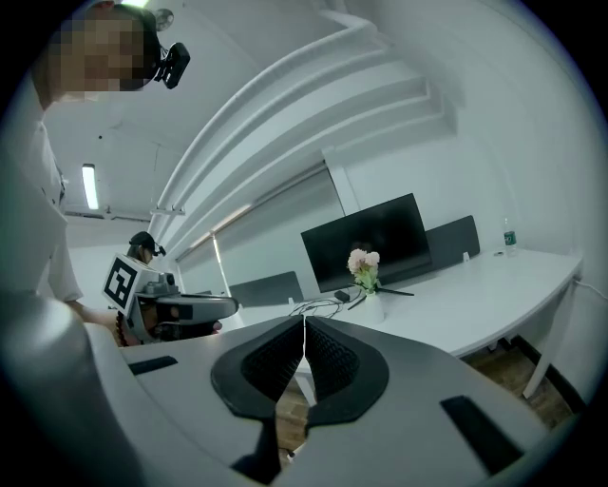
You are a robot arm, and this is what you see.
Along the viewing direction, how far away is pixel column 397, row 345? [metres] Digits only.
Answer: 0.061
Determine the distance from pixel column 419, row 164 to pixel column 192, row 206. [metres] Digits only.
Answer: 2.243
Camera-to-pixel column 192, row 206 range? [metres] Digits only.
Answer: 1.473
